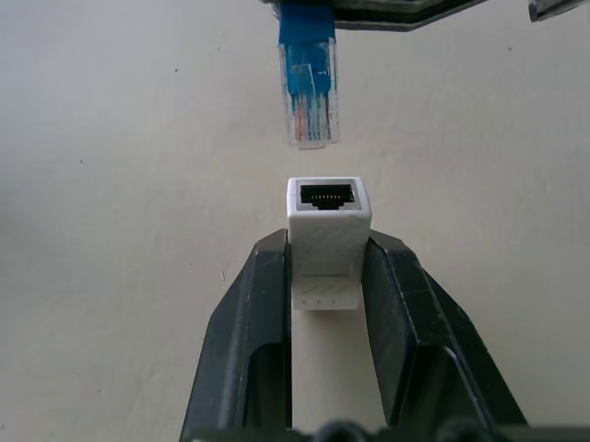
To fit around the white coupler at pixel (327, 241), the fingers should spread 2 centimetres.
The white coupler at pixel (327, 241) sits 9 centimetres from the camera.
